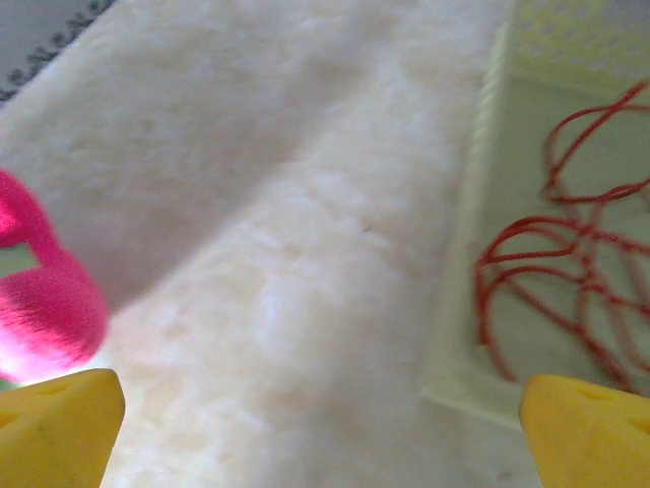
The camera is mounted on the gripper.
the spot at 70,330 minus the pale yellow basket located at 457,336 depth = 2.6 cm
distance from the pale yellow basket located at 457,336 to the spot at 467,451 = 8.9 cm
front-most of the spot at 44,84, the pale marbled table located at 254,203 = the pale marbled table located at 254,203
